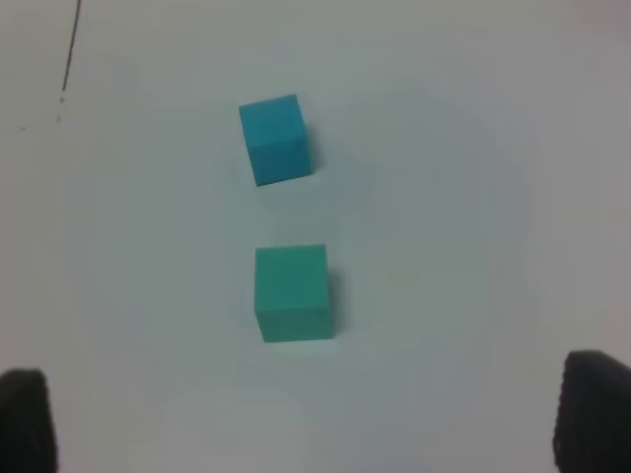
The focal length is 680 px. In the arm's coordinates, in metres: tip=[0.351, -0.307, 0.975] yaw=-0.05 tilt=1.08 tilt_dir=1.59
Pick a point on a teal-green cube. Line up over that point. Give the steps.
Teal-green cube: at (295, 293)
Going straight down, the gripper lands: below the image
Gap right in the image: about -0.018 m
Gap up in the image: about 0.153 m
Image right, in the arm's axes = (cos(yaw), sin(yaw)) = (cos(-0.05), sin(-0.05)) = (0.999, -0.050)
Image up, in the arm's axes = (-sin(yaw), cos(yaw)) = (0.050, 0.999)
Move = gap right * image right + gap up * image up = -0.018 * (0.999, -0.050) + 0.153 * (0.050, 0.999) = (-0.010, 0.154) m
Target = tip + move = (0.351, -0.307) + (-0.010, 0.154) = (0.341, -0.153) m
Length of the move = sqrt((-0.010)^2 + 0.154^2) = 0.154 m
Lined up to begin with (within 0.02 m)? 0.154 >= 0.02, so no
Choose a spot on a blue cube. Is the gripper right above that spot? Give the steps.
Blue cube: at (274, 137)
Going straight down, the gripper lands: below the image
Gap right in the image: about -0.028 m
Gap up in the image: about 0.270 m
Image right, in the arm's axes = (cos(yaw), sin(yaw)) = (cos(-0.05), sin(-0.05)) = (0.999, -0.050)
Image up, in the arm's axes = (-sin(yaw), cos(yaw)) = (0.050, 0.999)
Move = gap right * image right + gap up * image up = -0.028 * (0.999, -0.050) + 0.270 * (0.050, 0.999) = (-0.014, 0.271) m
Target = tip + move = (0.351, -0.307) + (-0.014, 0.271) = (0.337, -0.036) m
Length of the move = sqrt((-0.014)^2 + 0.271^2) = 0.271 m
Lined up (within 0.02 m)? 0.271 >= 0.02, so no
